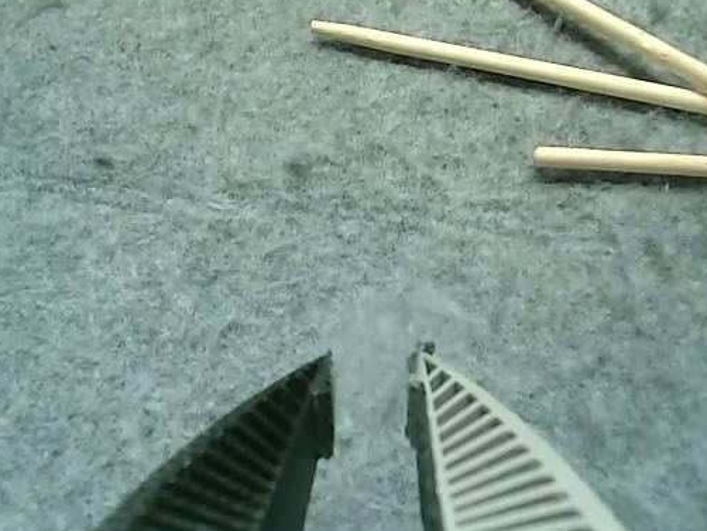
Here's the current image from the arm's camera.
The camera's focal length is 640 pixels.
Prompt: Compute the depth of pixel (311, 129) in camera coordinates. I need it in inches. Tell me briefly.
Response: Maybe 7.7 inches.

Prompt: How much distance separates the camera from pixel (287, 314)? I need it in inches. Tell me briefly.
Response: Roughly 7.1 inches from the viewpoint.

Prompt: Determine whether pixel (120, 110) is positioned farther from the camera than pixel (390, 376).
Response: yes

Prompt: How far away from the viewer does pixel (586, 318) sit? I need it in inches. Answer in a sentence.
Response: Pixel (586, 318) sits about 6.7 inches away.

Prompt: Checking: how far is pixel (220, 358) from my camera right now? I need it in inches. Tell me briefly.
Response: Roughly 7.0 inches.

Prompt: How far back from the lens is pixel (113, 280)? I need it in inches. Tell me briefly.
Response: About 7.4 inches from the camera.

Prompt: Checking: how far is pixel (586, 318) from pixel (113, 280)? I need it in inches. Tell me briefly.
Response: Estimated: 5.3 inches.

